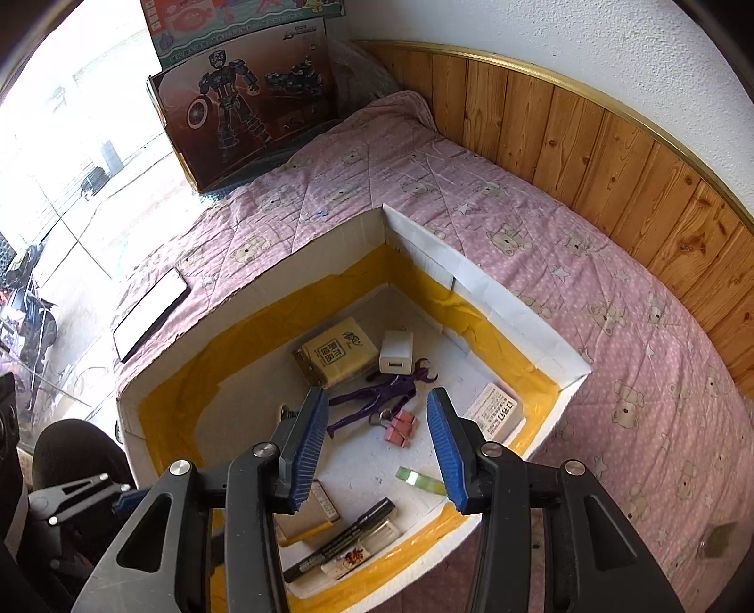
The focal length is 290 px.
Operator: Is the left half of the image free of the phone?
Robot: no
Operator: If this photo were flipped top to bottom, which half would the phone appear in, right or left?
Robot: left
